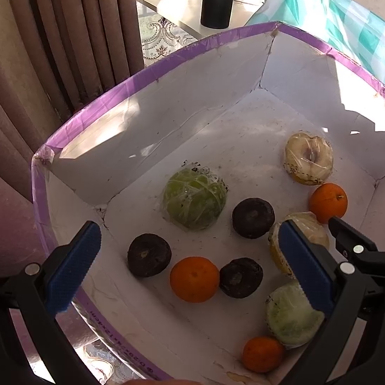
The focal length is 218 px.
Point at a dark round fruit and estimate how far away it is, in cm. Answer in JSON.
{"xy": [149, 255], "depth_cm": 17.5}
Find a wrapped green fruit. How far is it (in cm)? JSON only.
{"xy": [195, 198], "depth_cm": 19.1}
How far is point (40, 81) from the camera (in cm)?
54.2
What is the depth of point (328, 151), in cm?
21.9
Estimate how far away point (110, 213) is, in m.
0.22
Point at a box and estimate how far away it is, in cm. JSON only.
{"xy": [135, 83], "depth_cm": 15.5}
